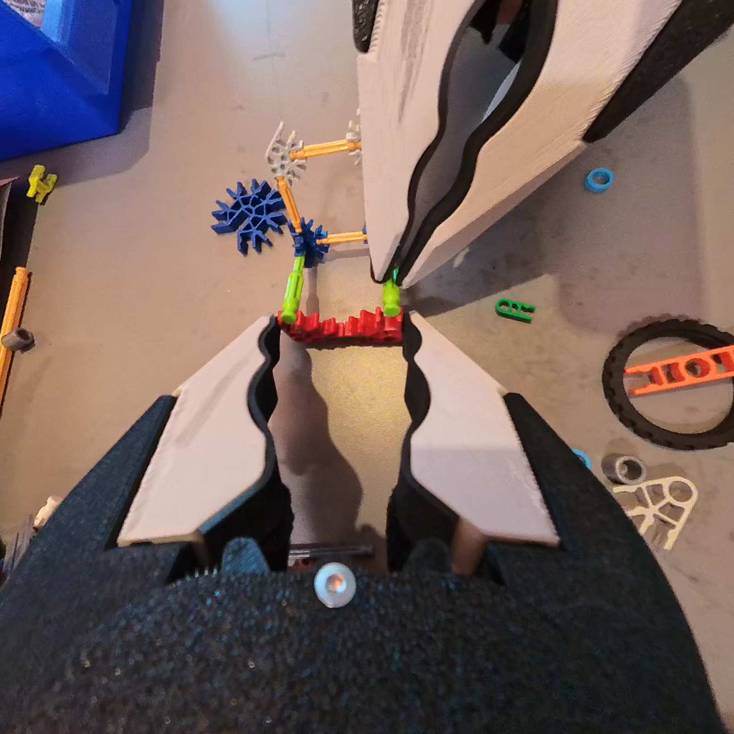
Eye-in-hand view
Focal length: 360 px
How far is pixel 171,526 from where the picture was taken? 6.1 cm
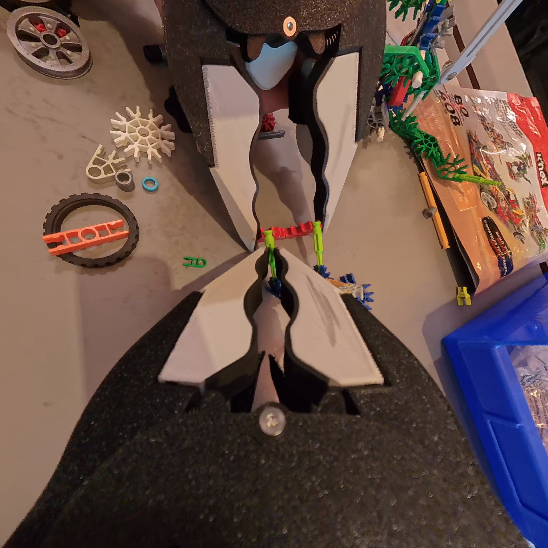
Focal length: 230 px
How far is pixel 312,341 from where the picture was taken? 7.5 cm
